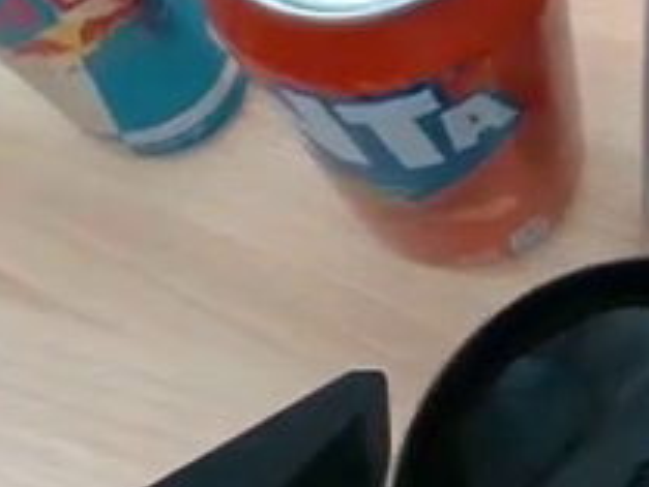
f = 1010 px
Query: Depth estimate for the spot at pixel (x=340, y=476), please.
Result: 9.1 centimeters
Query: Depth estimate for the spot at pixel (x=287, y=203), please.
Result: 28.9 centimeters
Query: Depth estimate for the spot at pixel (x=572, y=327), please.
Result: 10.0 centimeters
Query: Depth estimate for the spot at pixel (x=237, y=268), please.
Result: 28.7 centimeters
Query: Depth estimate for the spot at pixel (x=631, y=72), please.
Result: 27.5 centimeters
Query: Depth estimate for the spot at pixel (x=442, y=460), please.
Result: 10.0 centimeters
